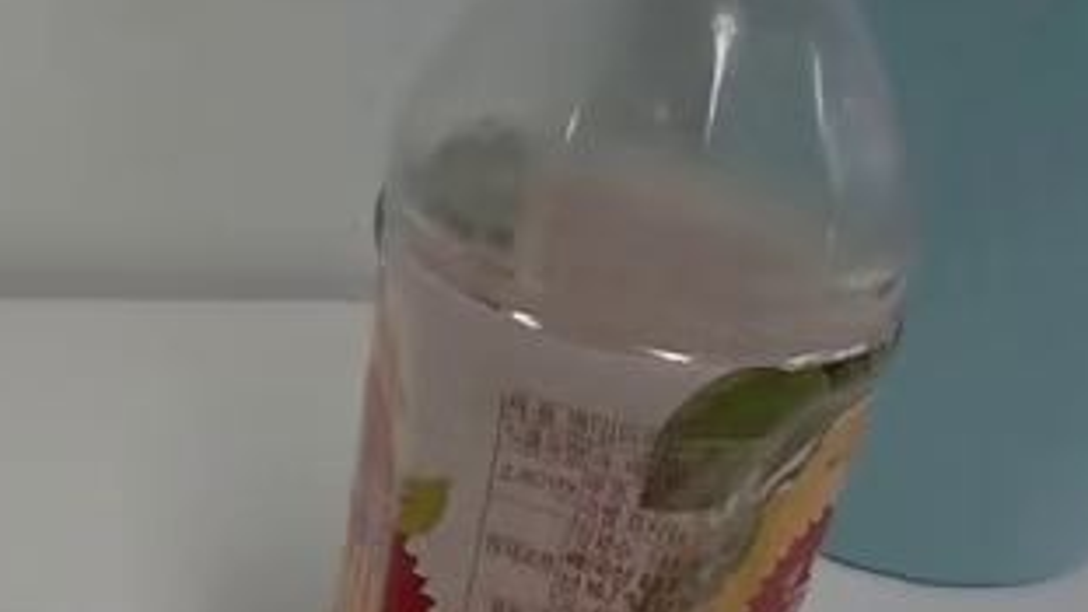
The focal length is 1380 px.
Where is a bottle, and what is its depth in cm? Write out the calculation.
Location: (606, 473)
Endpoints: (373, 330), (873, 394)
Apparent size = √((873 − 373)² + (394 − 330)²) = 504 px
Physical size ≈ 6.2 cm
Distance = focal length × physical size / apparent size = 1380 × 6.2 / 504 = 17.0 cm
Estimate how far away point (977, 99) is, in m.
0.299
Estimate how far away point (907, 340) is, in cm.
32.9
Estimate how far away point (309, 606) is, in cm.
31.4
